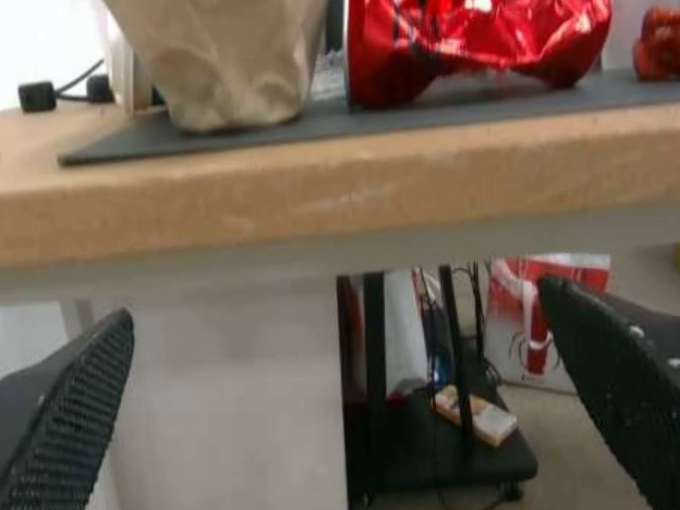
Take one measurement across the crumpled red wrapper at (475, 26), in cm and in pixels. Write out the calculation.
Real size ~ 12.3 cm
Edges: (346, 34), (610, 19)
Apparent size = sqrt((610 - 346)**2 + (34 - 19)**2) = 264 px
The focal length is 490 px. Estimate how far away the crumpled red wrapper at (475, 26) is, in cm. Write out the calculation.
Distance from the camera = focal length * real size / apparent size = 490 * 12.3 / 264 = 22.8 cm
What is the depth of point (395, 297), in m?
1.131
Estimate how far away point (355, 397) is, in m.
1.222
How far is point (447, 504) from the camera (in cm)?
108.5
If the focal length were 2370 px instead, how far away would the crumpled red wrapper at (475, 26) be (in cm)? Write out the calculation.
Distance from the camera = focal length * real size / apparent size = 2370 * 12.3 / 264 = 110.4 cm
